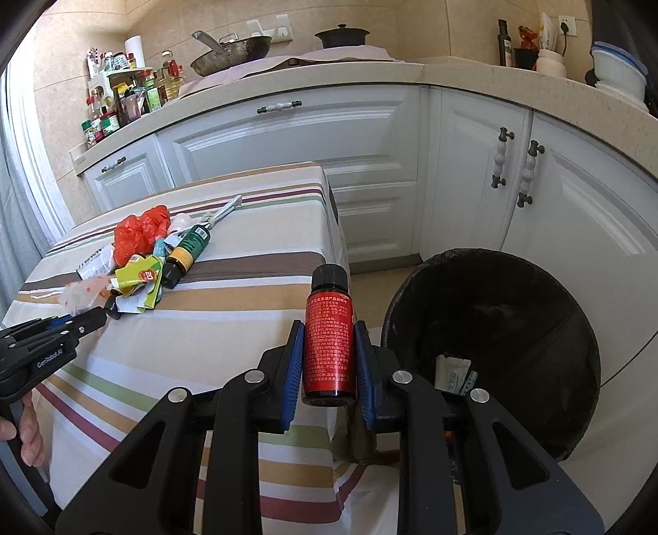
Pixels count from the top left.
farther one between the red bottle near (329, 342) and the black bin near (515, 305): the black bin
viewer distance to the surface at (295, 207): 275 millimeters
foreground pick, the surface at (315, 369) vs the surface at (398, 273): the surface at (315, 369)
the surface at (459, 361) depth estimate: 353 millimeters
